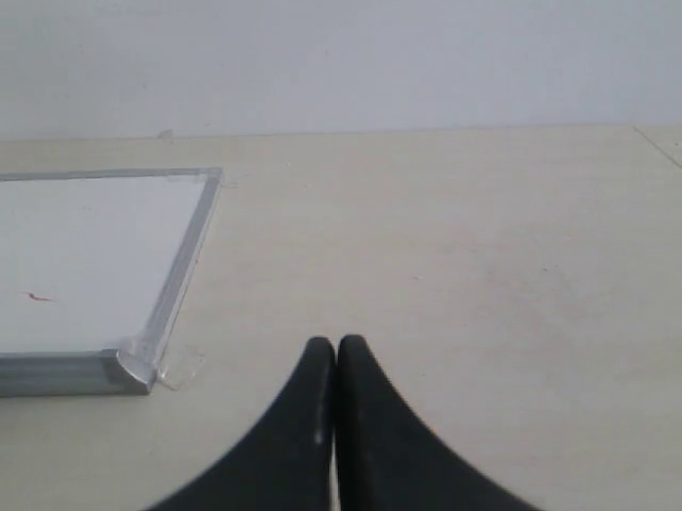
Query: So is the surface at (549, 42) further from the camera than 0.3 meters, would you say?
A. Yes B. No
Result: A.
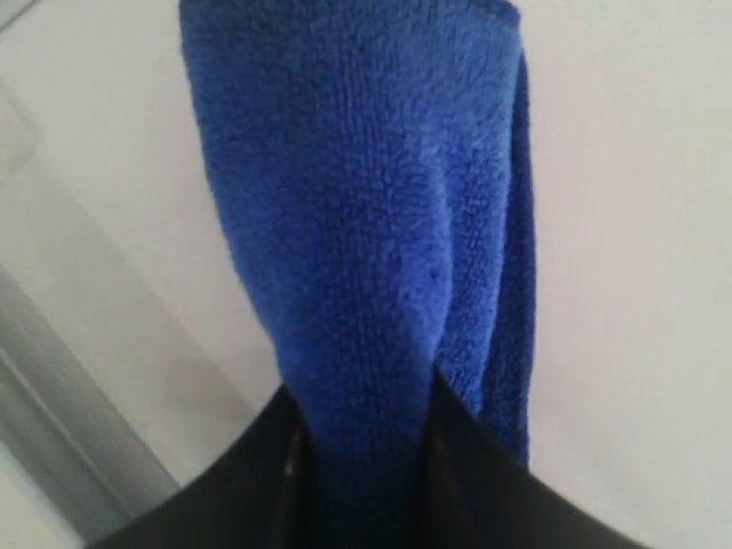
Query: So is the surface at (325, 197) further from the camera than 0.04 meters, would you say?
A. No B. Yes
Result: B.
